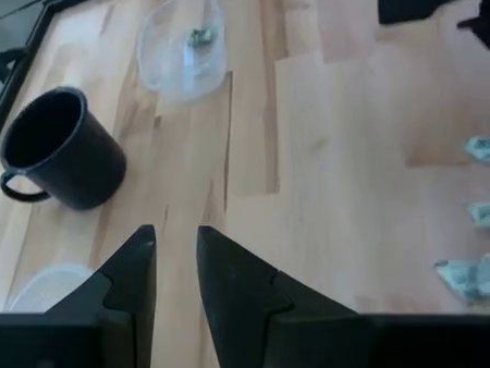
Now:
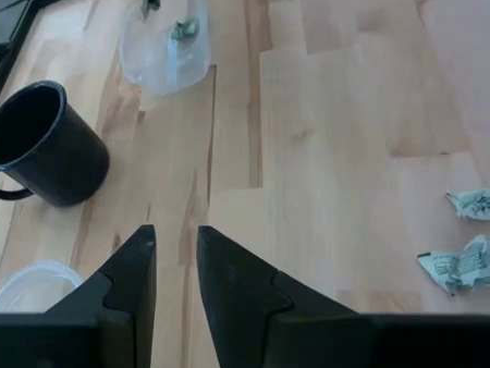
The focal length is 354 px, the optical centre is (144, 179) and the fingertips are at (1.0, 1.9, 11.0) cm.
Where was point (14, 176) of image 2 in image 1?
[34, 180]
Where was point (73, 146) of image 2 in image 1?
[92, 150]
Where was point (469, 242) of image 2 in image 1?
[487, 252]
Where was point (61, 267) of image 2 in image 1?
[80, 269]
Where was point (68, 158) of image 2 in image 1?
[86, 162]
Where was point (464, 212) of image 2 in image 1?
[483, 222]
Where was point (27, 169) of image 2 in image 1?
[48, 172]
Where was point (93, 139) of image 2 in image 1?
[110, 144]
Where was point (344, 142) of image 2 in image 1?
[361, 150]
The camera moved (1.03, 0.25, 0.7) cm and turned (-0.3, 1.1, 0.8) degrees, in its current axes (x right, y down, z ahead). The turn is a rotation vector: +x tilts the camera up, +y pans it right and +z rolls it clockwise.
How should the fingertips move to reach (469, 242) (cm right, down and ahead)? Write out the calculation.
Match in image 1: (487, 252)
Lens distortion: small
With the camera's turn undone = (487, 252) rotated by (0.3, -1.1, -0.8) degrees = (475, 244)
Disparity in x = 475 - 469 = 6 px, too small to triangulate
Depth by eye: about 19.0 cm
Right of the camera: about 17.7 cm
Down from the camera: about 3.4 cm
Offset = (right, down, depth) - fingertips = (17.7, 3.4, 19.0) - (1.0, 1.9, 11.0) = (16.7, 1.5, 8.0) cm
Between the fingers? no
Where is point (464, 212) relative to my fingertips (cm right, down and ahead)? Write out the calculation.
Match in image 1: (483, 222)
Lens distortion: small
With the camera's turn undone = (483, 222) rotated by (0.3, -1.1, -0.8) degrees = (471, 215)
Disparity in x = 471 - 464 = 7 px, too small to triangulate
Depth by eye: about 21.1 cm
Right of the camera: about 19.4 cm
Down from the camera: about 2.0 cm
Offset = (right, down, depth) - fingertips = (19.4, 2.0, 21.1) - (1.0, 1.9, 11.0) = (18.4, 0.1, 10.1) cm
Between the fingers? no
